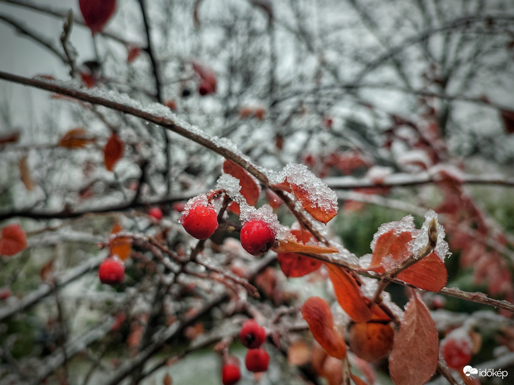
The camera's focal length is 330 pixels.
How far does the red leaf near (399, 253) sit from the orange leaf near (323, 326)? Give it in inches. 1
i need the depth for the orange leaf near (323, 326)
Give it in inches. 3
Estimate the distance between the camera and the red berry near (199, 218). Give it in inches. 3
Compute the depth of the red leaf near (399, 253) in camera coordinates. Give it in inches. 3
How far does the camera sit from the spot at (347, 270)? Give it in inches. 3
How far off is the spot at (194, 220) from whoever took this picture? Give it in inches. 3
Looking at this photo, what's the depth of the spot at (86, 93)? Give it in inches. 3
